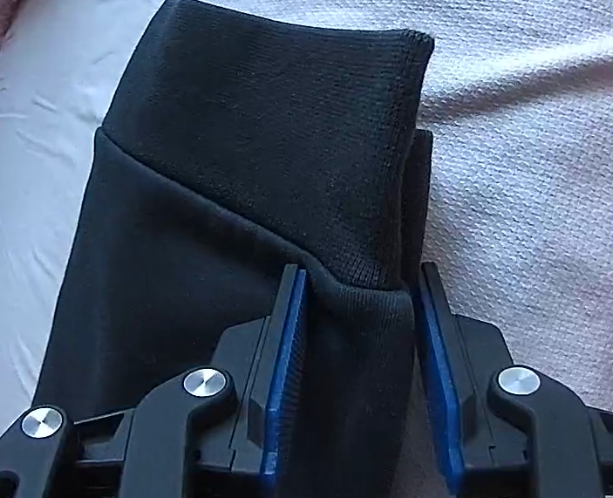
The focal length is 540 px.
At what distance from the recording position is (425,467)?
117mm

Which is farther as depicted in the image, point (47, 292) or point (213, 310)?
point (47, 292)

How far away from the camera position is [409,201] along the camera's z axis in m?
0.112

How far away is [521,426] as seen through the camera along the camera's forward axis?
0.238ft

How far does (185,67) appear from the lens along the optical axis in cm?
13.2

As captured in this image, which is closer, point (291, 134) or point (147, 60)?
point (291, 134)

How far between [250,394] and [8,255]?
1.273 feet

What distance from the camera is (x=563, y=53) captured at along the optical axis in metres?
0.104

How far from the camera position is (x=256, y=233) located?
0.120 meters

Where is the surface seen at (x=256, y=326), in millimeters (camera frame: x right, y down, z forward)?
(-9, 15, 100)

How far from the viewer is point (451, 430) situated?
0.246 ft

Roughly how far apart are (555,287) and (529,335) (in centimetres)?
1.2

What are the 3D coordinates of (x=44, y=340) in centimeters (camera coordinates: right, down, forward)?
(-15.7, 6.0, 29.5)

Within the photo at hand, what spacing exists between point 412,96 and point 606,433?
0.238ft

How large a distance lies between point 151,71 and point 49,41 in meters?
0.354

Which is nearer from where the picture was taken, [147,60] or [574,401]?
[574,401]

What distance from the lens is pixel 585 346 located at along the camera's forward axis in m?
0.104
